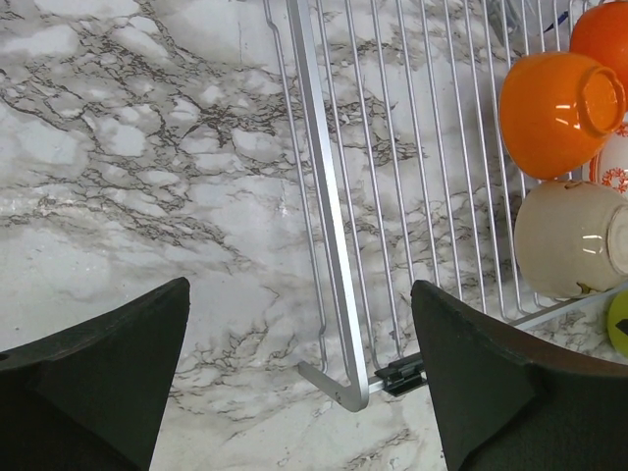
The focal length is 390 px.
Q: To reach the dish rack @ (410, 185) from the image centre, should the gripper move away from or towards the image's right edge?
A: towards
Q: To push the dish rack @ (410, 185) aside, should the gripper travel along the right or left part of the frame?
A: right
